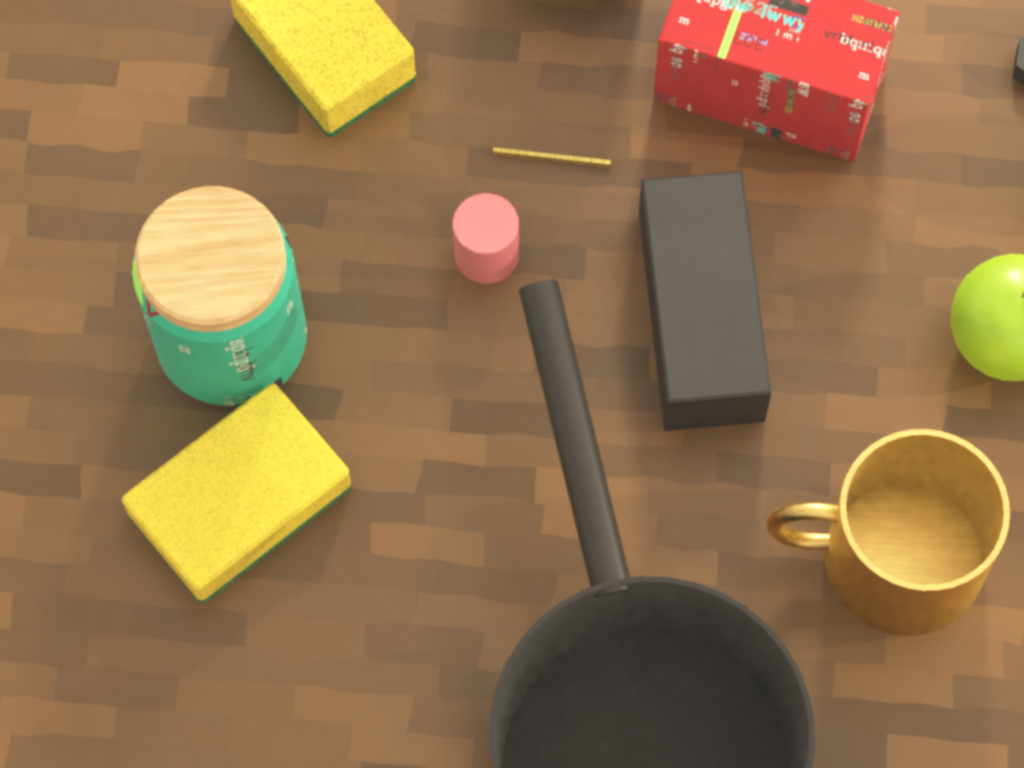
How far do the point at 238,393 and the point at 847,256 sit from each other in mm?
365

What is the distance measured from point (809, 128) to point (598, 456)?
0.894 feet

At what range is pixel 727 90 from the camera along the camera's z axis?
1.728m

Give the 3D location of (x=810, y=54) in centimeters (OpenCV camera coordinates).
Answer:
(17.1, -18.8, 169.5)

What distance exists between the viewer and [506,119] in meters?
1.770

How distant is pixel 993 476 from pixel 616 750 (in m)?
0.255

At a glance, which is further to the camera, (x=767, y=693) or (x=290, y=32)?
(x=290, y=32)

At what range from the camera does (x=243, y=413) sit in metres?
1.674

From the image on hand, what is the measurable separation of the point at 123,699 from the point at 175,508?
0.110m

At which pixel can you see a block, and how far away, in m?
(704, 301), 1.674 m

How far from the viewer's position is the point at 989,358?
1667mm

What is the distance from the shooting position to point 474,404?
1.707 meters

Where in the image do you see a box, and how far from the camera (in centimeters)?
(778, 66), 169.2 centimeters

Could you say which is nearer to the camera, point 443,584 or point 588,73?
point 443,584

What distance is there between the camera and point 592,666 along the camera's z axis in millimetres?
1649

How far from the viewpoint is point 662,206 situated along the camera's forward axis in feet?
5.559

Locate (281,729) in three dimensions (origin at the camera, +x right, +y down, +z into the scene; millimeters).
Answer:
(-128, 191, 1642)

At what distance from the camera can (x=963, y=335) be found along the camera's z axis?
1674 mm
